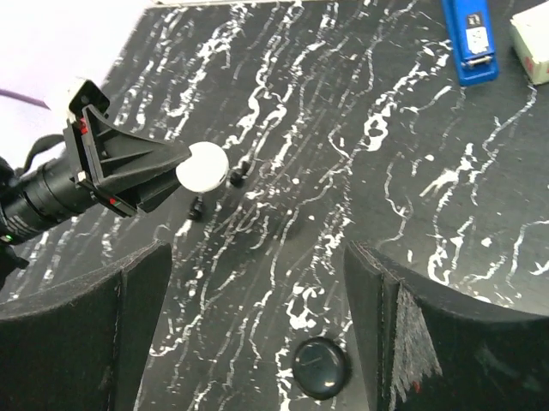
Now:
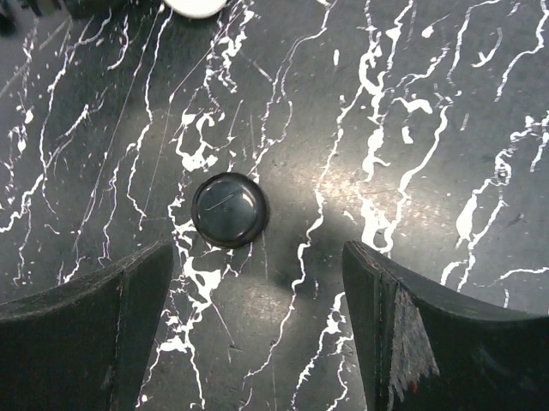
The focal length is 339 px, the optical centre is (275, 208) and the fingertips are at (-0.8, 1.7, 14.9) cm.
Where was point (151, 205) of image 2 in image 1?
[265, 350]
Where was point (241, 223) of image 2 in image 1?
[326, 380]
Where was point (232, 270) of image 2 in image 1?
out of view
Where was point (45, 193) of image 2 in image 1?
[199, 328]
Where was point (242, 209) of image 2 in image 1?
[328, 369]
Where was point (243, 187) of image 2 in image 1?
[330, 351]
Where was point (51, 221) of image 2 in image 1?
[199, 349]
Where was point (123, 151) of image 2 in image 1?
[251, 306]
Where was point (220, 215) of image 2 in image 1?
[311, 371]
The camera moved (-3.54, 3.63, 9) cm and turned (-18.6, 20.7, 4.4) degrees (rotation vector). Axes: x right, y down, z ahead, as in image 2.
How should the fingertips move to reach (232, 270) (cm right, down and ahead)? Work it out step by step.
Same point in image 1: out of view, so can't triangulate
Estimated depth ≈ 22.9 cm
Right of the camera = (x − centre x) × depth / focal length = (232 − 275) × 22.9 / 339 = -2.9 cm
Down from the camera = (y − centre y) × depth / focal length = (270 − 208) × 22.9 / 339 = 4.2 cm
From the fingertips = (right, down, depth) − fingertips = (-2.9, 4.2, 22.9) − (-0.8, 1.7, 14.9) = (-2.1, 2.5, 8.0) cm
Between the fingers? no
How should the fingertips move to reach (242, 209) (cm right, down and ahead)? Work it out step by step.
Same point in image 1: (328, 369)
Lens distortion: small
With the camera's turn undone = (328, 369) rotated by (18.6, -20.7, -4.4) degrees = (211, 249)
Disparity in y = 249 − 209 = 40 px
Pixels from centre = 249 − 208 = 41 px
Depth = (focal length × move down − pixels from centre × move ahead) / disparity = (339 × 3.63 − 41 × 9) / 40 = (1230.57 − 369) / 40 = 861.57 / 40 = 21.5 cm
Right of the camera = (x − centre x) × depth / focal length = (242 − 275) × 21.5 / 339 = -2.1 cm
Down from the camera = (y − centre y) × depth / focal length = (209 − 208) × 21.5 / 339 = 0.1 cm
From the fingertips = (right, down, depth) − fingertips = (-2.1, 0.1, 21.5) − (-0.8, 1.7, 14.9) = (-1.3, -1.6, 6.6) cm
Between the fingers? no
